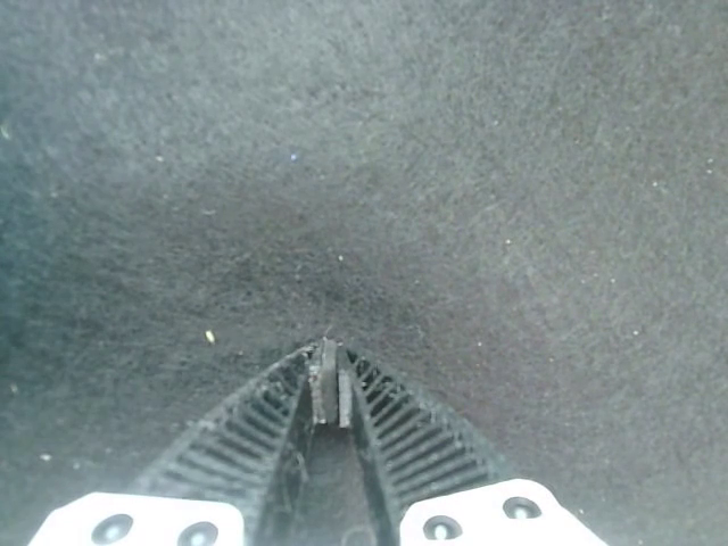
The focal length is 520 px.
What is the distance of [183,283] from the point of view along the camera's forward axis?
0.139m

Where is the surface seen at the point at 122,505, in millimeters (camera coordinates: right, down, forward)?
(-34, 34, 74)

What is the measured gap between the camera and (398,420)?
10.0 centimetres

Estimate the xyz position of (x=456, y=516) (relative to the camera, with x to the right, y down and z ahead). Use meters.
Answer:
(0.014, 0.036, 0.075)

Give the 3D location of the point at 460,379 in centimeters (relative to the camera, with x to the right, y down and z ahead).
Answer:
(3.0, 3.4, 15.4)

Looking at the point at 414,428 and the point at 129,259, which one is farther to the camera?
the point at 129,259

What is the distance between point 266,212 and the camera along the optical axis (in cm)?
13.9

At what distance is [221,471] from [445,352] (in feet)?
0.269

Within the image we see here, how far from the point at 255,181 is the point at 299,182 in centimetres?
1.2

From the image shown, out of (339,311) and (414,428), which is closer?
(414,428)

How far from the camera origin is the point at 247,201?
138 mm

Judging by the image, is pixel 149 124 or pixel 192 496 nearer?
pixel 192 496

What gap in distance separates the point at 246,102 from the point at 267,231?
34 mm

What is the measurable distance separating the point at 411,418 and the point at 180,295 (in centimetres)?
7.3

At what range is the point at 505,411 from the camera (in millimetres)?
156

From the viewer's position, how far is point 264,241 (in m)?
0.140

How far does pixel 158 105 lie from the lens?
131mm

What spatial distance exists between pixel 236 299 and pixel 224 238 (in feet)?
0.056

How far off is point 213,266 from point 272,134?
39mm

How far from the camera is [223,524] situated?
7.2 centimetres

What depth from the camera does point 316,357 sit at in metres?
0.125
